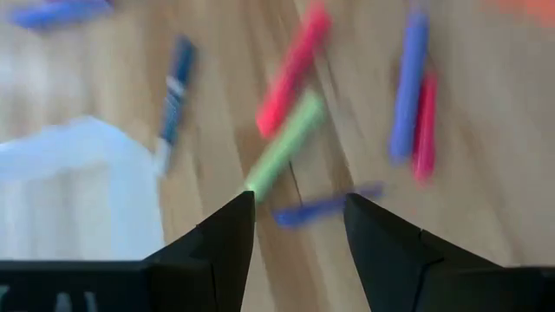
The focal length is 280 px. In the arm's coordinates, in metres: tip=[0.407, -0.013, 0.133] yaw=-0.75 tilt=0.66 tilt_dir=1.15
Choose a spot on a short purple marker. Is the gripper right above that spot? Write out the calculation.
Short purple marker: pixel (325, 206)
Spot straight below the gripper: (330, 222)
Gap right in the image ≈ -0.003 m
Gap up in the image ≈ 0.012 m
Image right, in the arm's axes = (cos(yaw), sin(yaw)) = (cos(-0.75), sin(-0.75)) = (0.732, -0.682)
Image up, in the arm's axes = (-sin(yaw), cos(yaw)) = (0.682, 0.732)
Move = gap right × image right + gap up × image up = -0.003 × (0.732, -0.682) + 0.012 × (0.682, 0.732) = (0.006, 0.011) m
Target = tip + move = (0.407, -0.013) + (0.006, 0.011) = (0.413, -0.002) m
Distance to move = √(0.006² + 0.011²) = 0.013 m
Lined up (within 0.02 m)? 0.013 < 0.02, so yes
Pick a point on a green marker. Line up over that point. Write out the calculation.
Green marker: pixel (282, 147)
Spot straight below the gripper: (330, 222)
Gap right in the image ≈ -0.034 m
Gap up in the image ≈ 0.059 m
Image right, in the arm's axes = (cos(yaw), sin(yaw)) = (cos(-0.75), sin(-0.75)) = (0.732, -0.682)
Image up, in the arm's axes = (-sin(yaw), cos(yaw)) = (0.682, 0.732)
Move = gap right × image right + gap up × image up = -0.034 × (0.732, -0.682) + 0.059 × (0.682, 0.732) = (0.015, 0.066) m
Target = tip + move = (0.407, -0.013) + (0.015, 0.066) = (0.422, 0.053) m
Distance to move = √(0.015² + 0.066²) = 0.068 m
Lined up before moving (within 0.02 m)? 0.068 ≥ 0.02, so no
